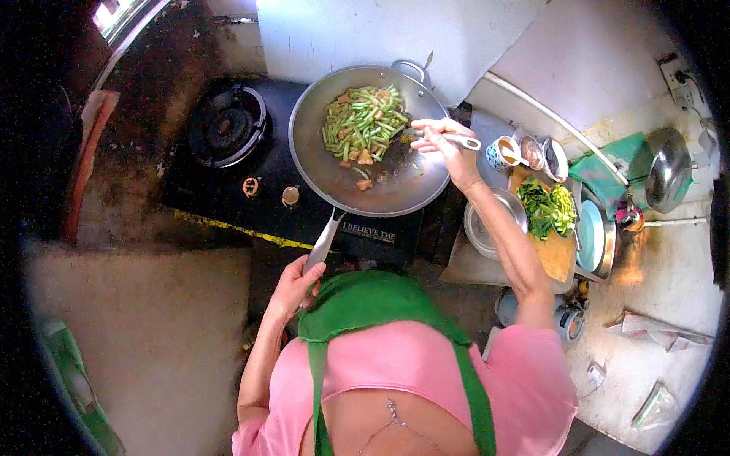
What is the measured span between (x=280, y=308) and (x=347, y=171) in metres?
0.323

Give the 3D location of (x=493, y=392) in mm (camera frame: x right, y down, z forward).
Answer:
(108, 145, 154)

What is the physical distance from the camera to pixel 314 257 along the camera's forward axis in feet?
1.283

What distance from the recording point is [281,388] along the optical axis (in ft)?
0.628

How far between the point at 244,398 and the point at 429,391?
0.311 meters

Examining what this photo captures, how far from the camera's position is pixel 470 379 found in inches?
6.87

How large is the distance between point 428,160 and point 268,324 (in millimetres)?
477

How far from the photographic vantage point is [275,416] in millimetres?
166

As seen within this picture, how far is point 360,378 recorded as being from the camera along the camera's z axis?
18.9 centimetres

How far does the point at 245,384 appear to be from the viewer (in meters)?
0.280

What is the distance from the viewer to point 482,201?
1.060 ft

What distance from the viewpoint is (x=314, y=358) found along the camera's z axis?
0.669 ft

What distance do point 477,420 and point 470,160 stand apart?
330 mm

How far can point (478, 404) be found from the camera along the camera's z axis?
0.486 ft

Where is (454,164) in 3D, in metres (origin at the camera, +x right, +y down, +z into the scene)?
(0.115, -0.098, 0.314)

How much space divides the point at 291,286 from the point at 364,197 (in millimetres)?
241

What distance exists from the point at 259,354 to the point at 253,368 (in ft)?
0.100

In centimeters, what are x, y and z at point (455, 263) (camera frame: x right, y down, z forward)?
(20.1, 7.9, 55.3)
